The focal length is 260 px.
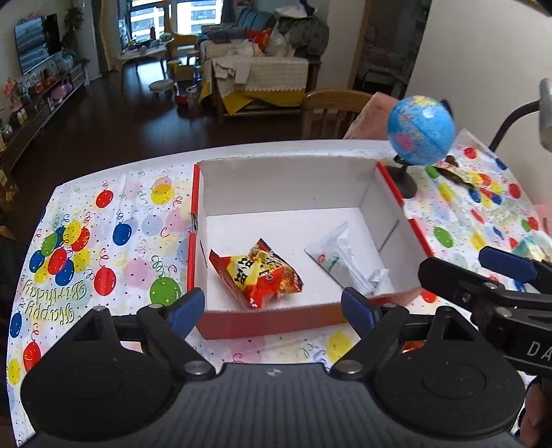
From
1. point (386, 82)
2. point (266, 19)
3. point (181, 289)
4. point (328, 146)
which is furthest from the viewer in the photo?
point (386, 82)

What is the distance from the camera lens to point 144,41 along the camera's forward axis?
243.5 cm

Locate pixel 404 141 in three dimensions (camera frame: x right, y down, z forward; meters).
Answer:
(0.232, -0.157, 0.398)

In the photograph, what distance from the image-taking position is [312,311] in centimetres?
23.0

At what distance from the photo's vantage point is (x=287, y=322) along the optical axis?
25.5 centimetres

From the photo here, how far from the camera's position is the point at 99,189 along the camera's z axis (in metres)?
0.433

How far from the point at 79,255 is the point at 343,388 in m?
0.444

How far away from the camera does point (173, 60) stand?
10.454ft

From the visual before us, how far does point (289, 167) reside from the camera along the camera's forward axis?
368mm

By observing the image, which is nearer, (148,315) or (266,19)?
(148,315)

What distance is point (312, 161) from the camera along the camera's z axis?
366mm

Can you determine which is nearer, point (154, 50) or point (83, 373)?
point (83, 373)

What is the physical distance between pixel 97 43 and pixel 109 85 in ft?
3.534

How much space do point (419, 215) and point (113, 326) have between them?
526 mm

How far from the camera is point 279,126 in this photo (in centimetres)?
201.3

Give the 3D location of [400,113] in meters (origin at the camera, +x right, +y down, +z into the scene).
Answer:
(0.227, -0.208, 0.387)

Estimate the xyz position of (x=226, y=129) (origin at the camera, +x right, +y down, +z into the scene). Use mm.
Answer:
(-376, -814, 1954)

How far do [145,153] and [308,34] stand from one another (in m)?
1.523

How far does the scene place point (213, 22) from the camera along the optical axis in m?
3.304

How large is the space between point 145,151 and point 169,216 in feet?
5.449

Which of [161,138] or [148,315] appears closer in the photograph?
[148,315]

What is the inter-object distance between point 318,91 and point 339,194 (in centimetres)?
52.4

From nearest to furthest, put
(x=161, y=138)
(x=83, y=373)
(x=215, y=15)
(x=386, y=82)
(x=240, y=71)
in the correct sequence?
(x=83, y=373) → (x=240, y=71) → (x=161, y=138) → (x=386, y=82) → (x=215, y=15)
